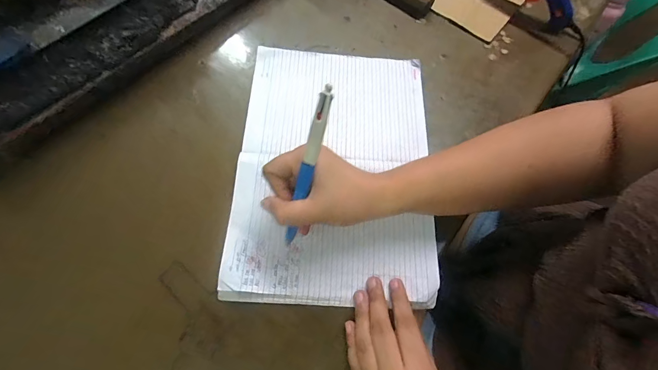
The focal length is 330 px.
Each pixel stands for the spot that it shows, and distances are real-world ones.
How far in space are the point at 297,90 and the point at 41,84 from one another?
25.2 centimetres

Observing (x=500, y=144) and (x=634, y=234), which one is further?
(x=500, y=144)

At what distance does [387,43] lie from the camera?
0.437 m

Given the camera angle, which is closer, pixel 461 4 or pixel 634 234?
pixel 634 234

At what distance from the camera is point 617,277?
185 millimetres

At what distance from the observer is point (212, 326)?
29.1 centimetres

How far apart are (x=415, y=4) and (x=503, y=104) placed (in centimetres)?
18.3

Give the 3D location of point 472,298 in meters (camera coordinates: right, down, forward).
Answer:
(0.157, 0.124, 0.361)

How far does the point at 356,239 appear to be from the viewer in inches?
12.76

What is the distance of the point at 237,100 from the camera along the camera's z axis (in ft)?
1.273

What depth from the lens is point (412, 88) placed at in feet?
1.304

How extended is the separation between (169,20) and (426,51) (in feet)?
1.042

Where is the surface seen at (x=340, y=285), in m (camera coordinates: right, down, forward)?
(0.011, 0.093, 0.304)

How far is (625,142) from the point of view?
26.8 centimetres

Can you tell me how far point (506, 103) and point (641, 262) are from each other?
0.279m

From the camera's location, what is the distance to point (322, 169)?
26.1 cm

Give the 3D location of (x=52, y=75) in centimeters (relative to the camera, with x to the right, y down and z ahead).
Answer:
(-27.6, -10.9, 33.0)

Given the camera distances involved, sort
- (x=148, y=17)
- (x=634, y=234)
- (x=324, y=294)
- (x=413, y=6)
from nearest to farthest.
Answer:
(x=634, y=234)
(x=324, y=294)
(x=148, y=17)
(x=413, y=6)

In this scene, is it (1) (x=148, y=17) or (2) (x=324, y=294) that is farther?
(1) (x=148, y=17)

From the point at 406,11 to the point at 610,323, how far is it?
430mm

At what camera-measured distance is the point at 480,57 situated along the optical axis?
0.442m

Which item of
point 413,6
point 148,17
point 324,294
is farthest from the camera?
point 413,6

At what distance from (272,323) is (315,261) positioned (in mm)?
66
